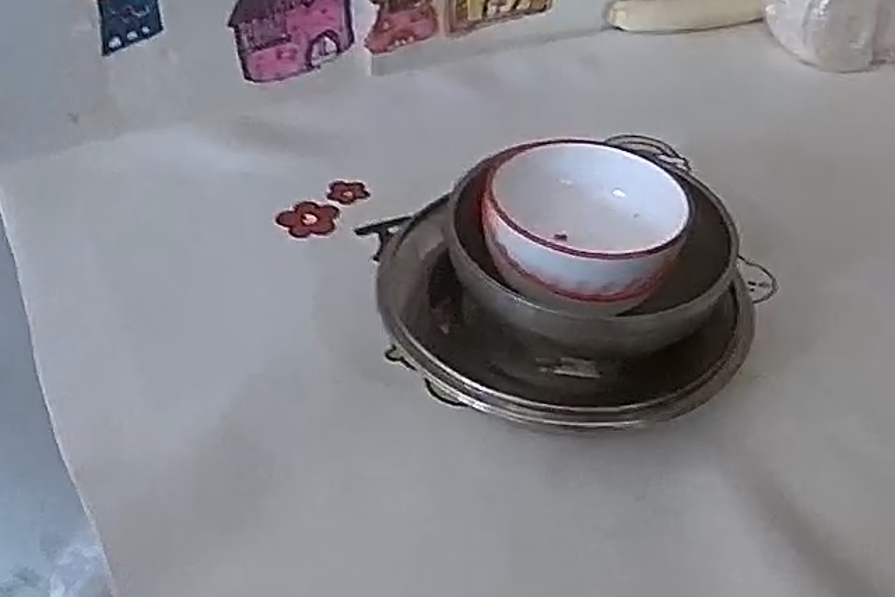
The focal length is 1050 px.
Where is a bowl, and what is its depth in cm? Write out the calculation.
Location: (586, 224)
Endpoints: (482, 194), (678, 251)
Apparent span = sqrt((678 - 482)^2 + (251 - 194)^2) = 204 px
True span ≈ 8.9 cm
Distance from the camera = focal length * true span / apparent span = 1050 * 8.9 / 204 = 45.8 cm
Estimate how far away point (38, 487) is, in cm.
80.5
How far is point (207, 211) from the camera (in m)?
0.571
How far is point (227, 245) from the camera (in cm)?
55.2
